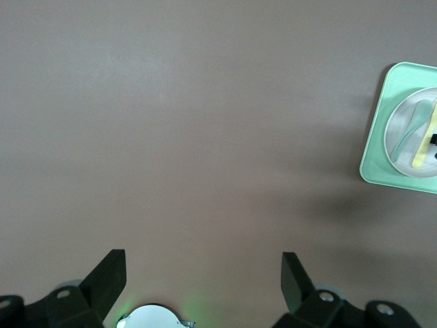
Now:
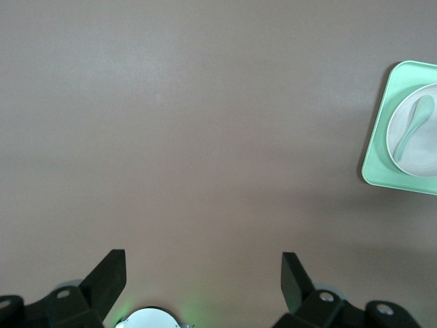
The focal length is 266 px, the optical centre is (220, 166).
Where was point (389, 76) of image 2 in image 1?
[386, 77]
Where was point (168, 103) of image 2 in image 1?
[171, 103]
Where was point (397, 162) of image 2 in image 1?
[394, 162]
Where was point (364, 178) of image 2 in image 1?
[362, 176]
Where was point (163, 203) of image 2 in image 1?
[165, 201]
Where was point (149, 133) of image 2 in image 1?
[152, 132]
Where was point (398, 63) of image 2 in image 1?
[395, 64]
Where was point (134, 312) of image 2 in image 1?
[136, 309]
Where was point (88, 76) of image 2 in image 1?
[93, 76]
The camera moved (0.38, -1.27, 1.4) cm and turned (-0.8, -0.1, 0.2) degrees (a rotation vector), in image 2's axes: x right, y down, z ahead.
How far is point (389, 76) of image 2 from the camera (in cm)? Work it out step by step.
Same point in image 1: (386, 77)
Lens distortion: small
Corrected for the turn = (386, 77) rotated by (0.8, 0.1, -0.2) degrees = (387, 72)
Disparity in y = 72 - 76 = -4 px, too small to triangulate
Depth ~ 53.8 cm
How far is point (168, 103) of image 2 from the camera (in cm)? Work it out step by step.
Same point in image 1: (171, 103)
Lens distortion: small
Corrected for the turn = (171, 103) rotated by (0.8, 0.1, -0.2) degrees = (171, 99)
Disparity in y = 99 - 103 = -4 px, too small to triangulate
Depth ~ 56.0 cm
